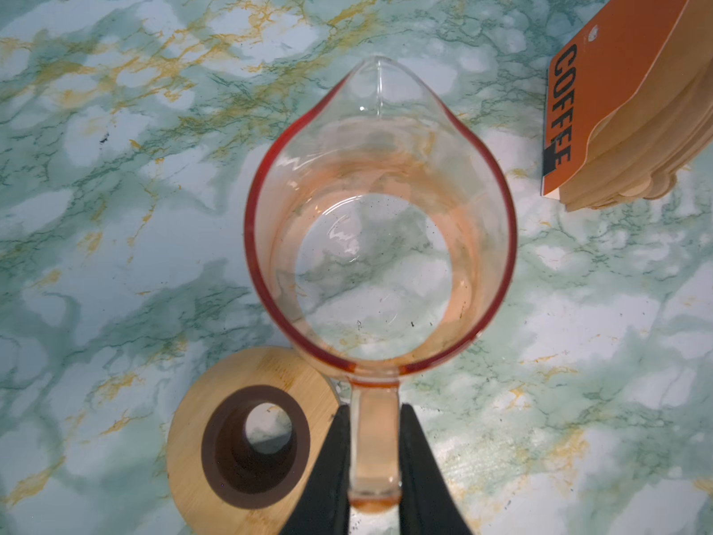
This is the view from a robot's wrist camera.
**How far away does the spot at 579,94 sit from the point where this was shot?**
7.5 inches.

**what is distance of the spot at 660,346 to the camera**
8.3 inches.

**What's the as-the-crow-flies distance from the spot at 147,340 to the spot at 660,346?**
14.3 inches.

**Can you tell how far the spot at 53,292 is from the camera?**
8.4 inches.

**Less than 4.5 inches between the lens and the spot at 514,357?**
No.

